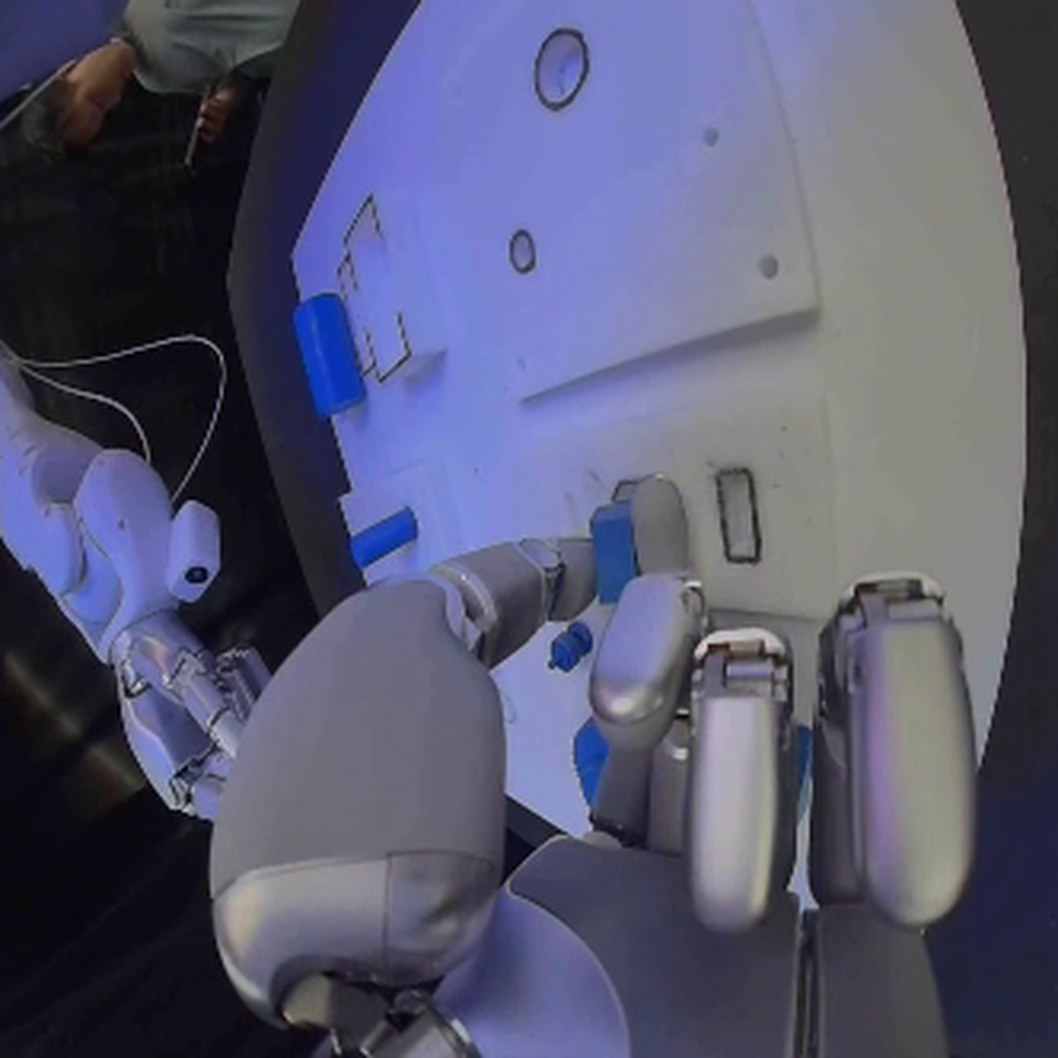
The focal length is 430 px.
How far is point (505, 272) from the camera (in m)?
0.143
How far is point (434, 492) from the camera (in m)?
0.229
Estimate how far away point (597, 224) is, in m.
0.113
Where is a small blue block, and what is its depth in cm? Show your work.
Location: (326, 352)
Opposite edges: (313, 297), (343, 408)
Span in the image = √((343 - 313)² + (408 - 297)²) = 115 px
Actual span ≈ 6.3 cm
Depth = focal length × actual span / span in the image = 430 × 6.3 / 115 = 23.6 cm
